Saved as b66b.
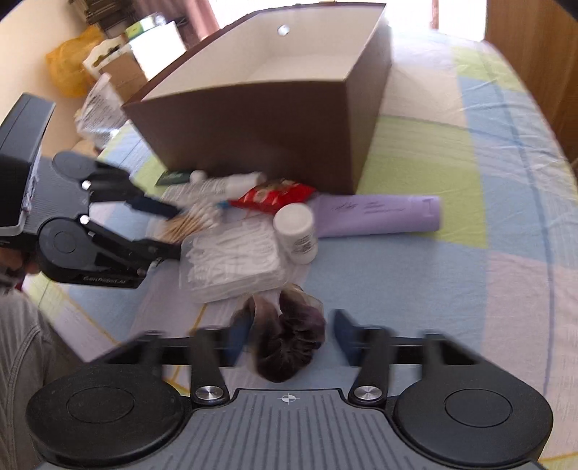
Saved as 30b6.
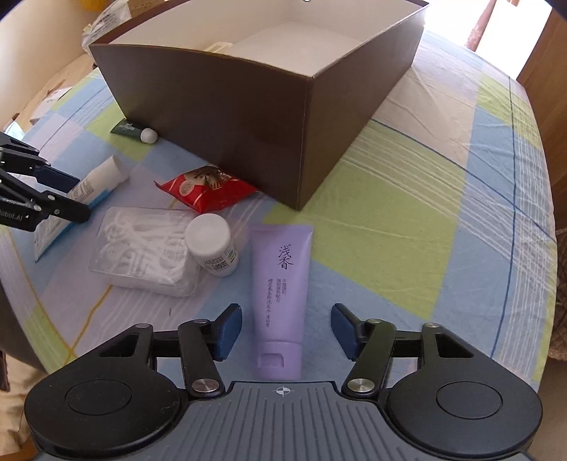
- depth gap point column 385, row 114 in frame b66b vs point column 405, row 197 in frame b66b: 3.7in.
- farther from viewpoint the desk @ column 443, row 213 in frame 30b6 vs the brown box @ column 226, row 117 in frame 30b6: The desk.
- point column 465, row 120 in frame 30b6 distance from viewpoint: 10.1in.
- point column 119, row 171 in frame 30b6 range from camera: 8.0in.
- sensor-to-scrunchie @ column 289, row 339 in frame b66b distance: 5.3in.
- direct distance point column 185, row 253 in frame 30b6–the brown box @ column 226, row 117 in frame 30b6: 3.5in.
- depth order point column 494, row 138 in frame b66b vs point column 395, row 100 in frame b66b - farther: Point column 395, row 100 in frame b66b.
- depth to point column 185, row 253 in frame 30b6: 6.5in.
